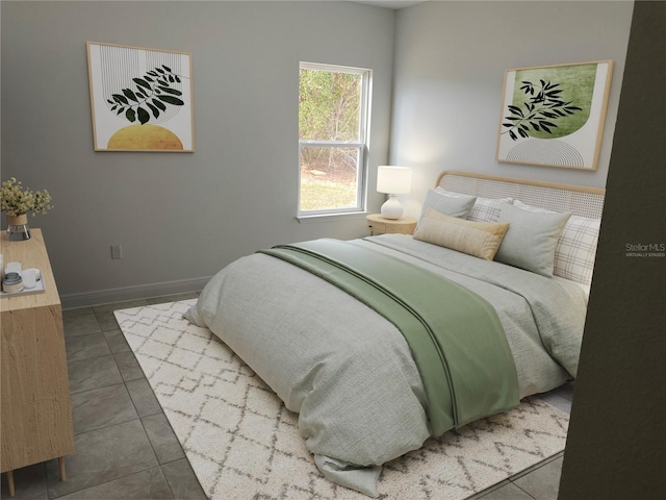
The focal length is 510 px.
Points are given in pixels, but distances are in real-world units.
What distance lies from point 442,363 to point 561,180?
6.92 feet

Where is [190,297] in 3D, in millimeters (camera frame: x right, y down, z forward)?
(-1234, 411, 4406)

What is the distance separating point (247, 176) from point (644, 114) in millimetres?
4275

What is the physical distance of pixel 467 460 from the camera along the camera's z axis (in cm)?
232

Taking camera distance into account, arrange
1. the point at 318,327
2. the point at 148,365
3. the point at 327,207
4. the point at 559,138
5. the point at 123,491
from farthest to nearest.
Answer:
the point at 327,207, the point at 559,138, the point at 148,365, the point at 318,327, the point at 123,491

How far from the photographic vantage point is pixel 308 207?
512cm

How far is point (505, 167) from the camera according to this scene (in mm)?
4195

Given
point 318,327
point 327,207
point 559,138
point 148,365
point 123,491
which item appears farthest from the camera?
point 327,207

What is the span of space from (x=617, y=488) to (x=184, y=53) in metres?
4.25

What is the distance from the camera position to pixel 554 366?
2.82 metres

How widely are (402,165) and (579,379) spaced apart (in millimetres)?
4734

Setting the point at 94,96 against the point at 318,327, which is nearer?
the point at 318,327

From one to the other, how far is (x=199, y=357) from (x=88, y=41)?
2452 mm

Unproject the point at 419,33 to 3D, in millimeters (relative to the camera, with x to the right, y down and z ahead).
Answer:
(827, -2055, 4828)

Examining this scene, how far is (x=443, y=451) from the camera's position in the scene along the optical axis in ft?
7.80

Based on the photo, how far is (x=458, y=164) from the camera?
181 inches

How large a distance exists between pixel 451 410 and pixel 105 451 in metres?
1.61

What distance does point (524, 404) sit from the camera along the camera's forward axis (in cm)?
282

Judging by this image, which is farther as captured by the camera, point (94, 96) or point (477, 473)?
point (94, 96)

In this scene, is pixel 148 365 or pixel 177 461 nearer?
pixel 177 461

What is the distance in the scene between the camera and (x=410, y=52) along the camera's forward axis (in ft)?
16.3

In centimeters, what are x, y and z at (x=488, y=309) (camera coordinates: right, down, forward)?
(82, 31, 266)

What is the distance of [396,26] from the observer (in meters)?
5.06
